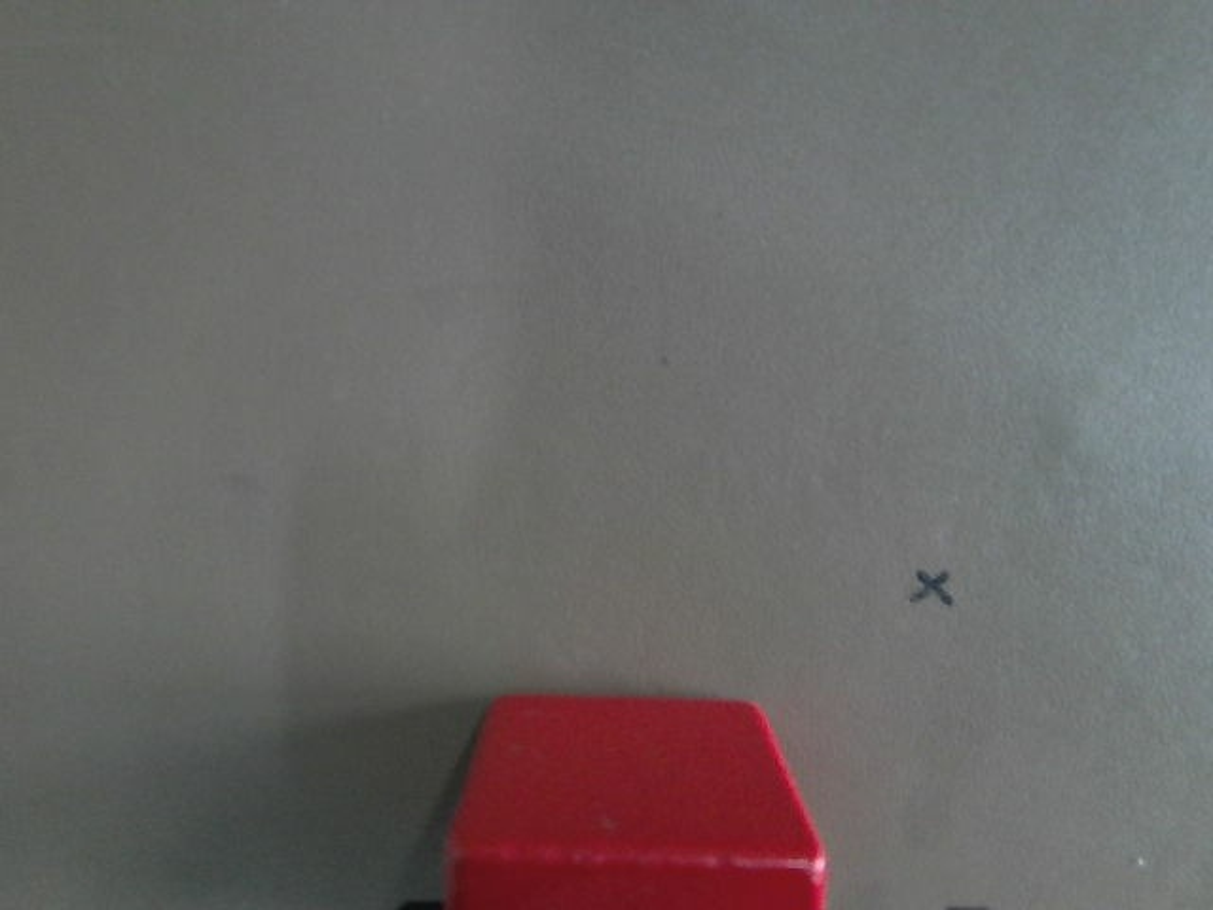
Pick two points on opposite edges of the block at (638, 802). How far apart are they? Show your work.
Actual size ≈ 4.8 cm
Edges: (461, 802), (800, 802)
Apparent size = 800 − 461 = 339 px
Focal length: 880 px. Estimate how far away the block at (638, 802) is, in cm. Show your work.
Distance = focal length × actual size / apparent size = 880 × 4.8 / 339 = 12.5 cm
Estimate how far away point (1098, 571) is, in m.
0.164
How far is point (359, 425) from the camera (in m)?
0.159
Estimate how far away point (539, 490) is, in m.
0.161
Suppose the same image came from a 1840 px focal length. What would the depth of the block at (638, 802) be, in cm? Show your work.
Distance = focal length × actual size / apparent size = 1840 × 4.8 / 339 = 26.1 cm
